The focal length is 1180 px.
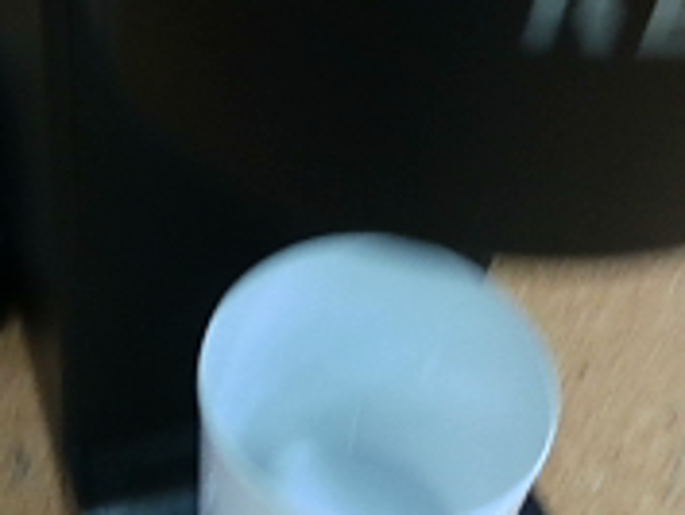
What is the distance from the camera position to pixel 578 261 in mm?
146

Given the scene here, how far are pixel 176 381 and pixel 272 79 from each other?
0.604 ft

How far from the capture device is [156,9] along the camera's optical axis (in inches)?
5.73

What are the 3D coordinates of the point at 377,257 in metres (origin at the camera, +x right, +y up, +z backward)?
(0.008, 0.000, -0.268)

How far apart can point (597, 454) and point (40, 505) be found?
0.170m

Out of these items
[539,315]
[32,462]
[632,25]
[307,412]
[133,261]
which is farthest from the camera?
[539,315]

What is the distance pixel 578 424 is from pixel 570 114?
268 millimetres

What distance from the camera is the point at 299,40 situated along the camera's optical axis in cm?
13.2

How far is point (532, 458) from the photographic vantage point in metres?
0.244

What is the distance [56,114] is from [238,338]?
0.065m

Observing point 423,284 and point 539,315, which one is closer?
point 423,284

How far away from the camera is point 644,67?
0.419ft

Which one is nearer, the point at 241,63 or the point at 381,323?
the point at 241,63

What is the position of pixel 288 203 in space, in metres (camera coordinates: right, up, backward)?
(-0.007, 0.007, -0.150)

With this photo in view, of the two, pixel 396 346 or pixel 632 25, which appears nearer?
pixel 632 25

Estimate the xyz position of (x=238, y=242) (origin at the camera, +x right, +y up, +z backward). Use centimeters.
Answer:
(-2.4, 0.4, -27.6)

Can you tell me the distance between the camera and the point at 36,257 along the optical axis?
0.294 meters

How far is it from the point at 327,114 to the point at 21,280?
0.222m

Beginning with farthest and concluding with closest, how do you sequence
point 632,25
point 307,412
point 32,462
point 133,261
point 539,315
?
point 539,315, point 32,462, point 307,412, point 133,261, point 632,25

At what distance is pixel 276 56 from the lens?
135 millimetres

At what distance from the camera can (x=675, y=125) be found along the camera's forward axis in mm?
135

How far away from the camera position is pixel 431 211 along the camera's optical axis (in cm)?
14.2

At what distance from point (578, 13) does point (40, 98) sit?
145 mm
